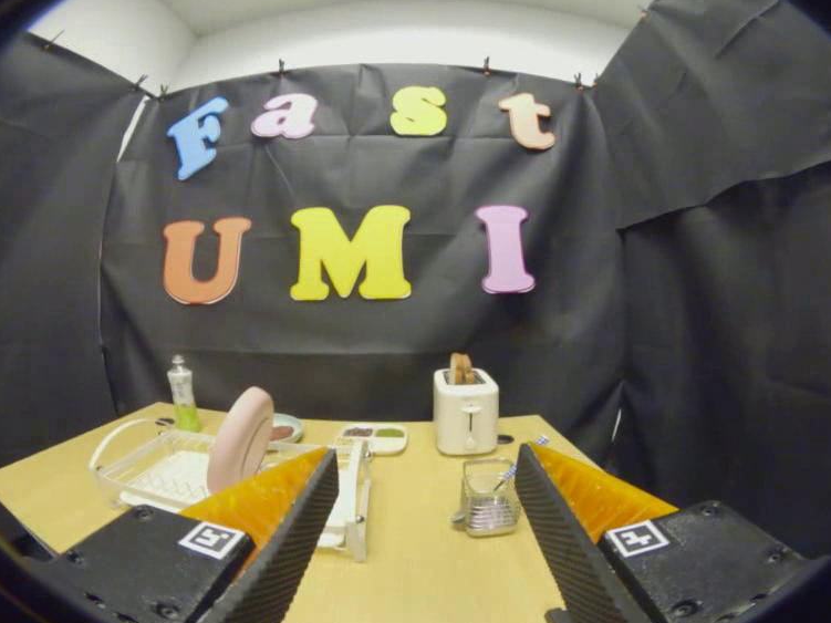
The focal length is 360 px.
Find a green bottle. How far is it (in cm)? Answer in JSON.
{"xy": [184, 395], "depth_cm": 66.7}
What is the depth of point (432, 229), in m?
1.005
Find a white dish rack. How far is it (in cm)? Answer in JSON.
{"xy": [154, 470], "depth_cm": 42.4}
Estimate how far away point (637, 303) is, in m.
0.986
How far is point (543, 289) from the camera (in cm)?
104.1
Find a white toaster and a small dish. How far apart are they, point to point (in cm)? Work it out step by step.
White toaster: at (466, 411), depth ≈ 65.8 cm
Small dish: at (286, 426), depth ≈ 76.9 cm
Difference in the image plane ≈ 42.7 cm
Depth difference = 76.9 − 65.8 = 11.1 cm
Distance = √(difference in the image plane² + depth difference²) = √(42.7² + 11.1²) = 44.1 cm
